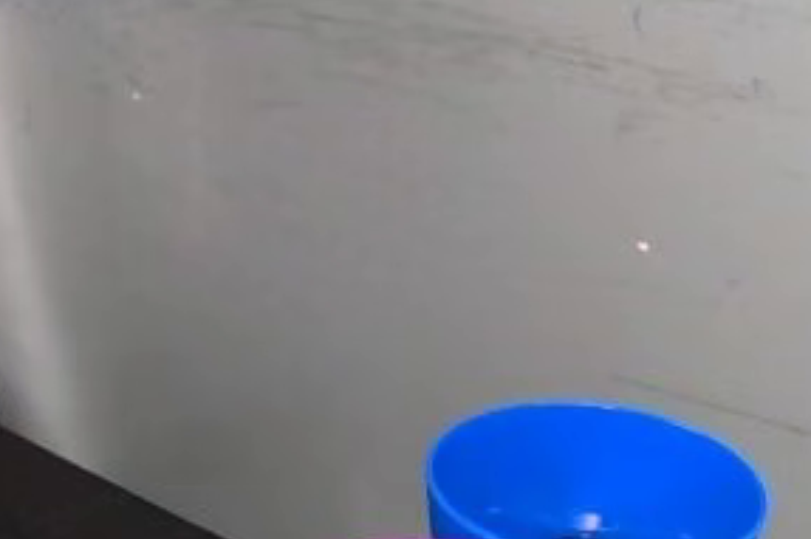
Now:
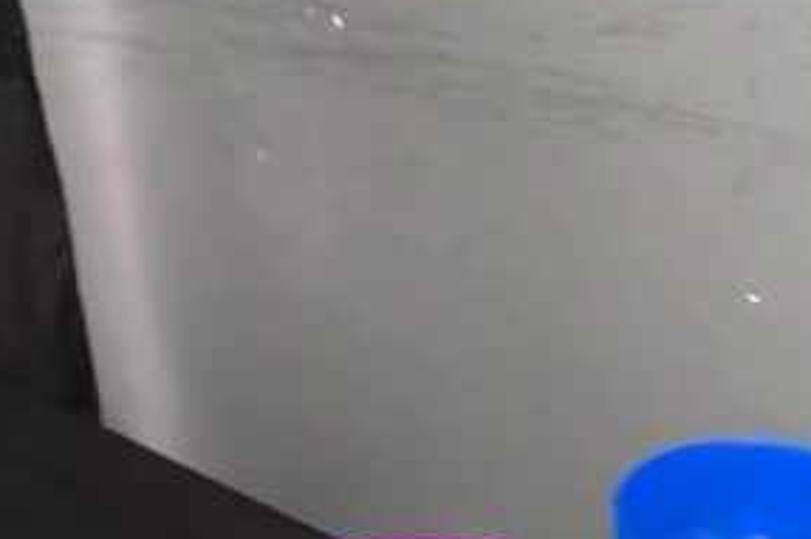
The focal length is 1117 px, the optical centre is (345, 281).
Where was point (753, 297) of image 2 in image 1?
[643, 246]
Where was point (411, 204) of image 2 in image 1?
[291, 149]
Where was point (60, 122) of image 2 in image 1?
out of view
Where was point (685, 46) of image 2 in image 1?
out of view
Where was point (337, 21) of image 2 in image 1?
out of view
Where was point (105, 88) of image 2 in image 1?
out of view
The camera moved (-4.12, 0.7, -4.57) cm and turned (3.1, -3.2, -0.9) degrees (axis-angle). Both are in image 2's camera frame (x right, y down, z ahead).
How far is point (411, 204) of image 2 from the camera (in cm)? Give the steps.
Same point in image 1: (291, 149)
Lens distortion: small
Corrected for the turn = (291, 149) rotated by (-3.1, 3.2, 0.9) degrees = (355, 210)
Parallax in x = 355 − 411 = -56 px
Pixels from centre = 355 − 345 = 10 px
Depth = (focal length × move right − pixels from centre × move ahead) ÷ parallax = (1117 × (-4.12) − 10 × (-4.57)) ÷ (-56) = (-4602.04 − (-45.7)) ÷ (-56) = -4556.34 ÷ (-56) = 81.4 cm
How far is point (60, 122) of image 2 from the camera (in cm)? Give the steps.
Same point in image 1: out of view, so can't triangulate
Depth by eye ≈ 102.8 cm
